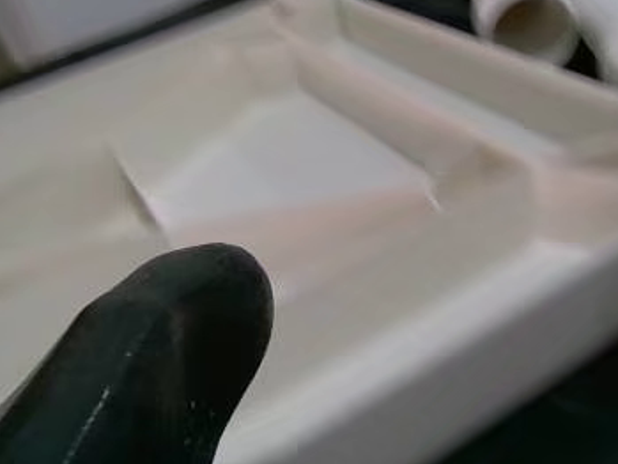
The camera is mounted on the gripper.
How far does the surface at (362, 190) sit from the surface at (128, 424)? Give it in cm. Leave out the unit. 23.6
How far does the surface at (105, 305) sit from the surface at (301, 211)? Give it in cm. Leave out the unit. 17.2
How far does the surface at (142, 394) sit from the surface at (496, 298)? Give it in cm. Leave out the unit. 15.7
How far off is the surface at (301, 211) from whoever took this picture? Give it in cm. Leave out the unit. 24.9
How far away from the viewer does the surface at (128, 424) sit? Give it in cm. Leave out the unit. 6.8
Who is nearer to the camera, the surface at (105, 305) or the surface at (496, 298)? surface at (105, 305)
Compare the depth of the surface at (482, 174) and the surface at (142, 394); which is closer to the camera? surface at (142, 394)
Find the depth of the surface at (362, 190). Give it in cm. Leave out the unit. 29.8
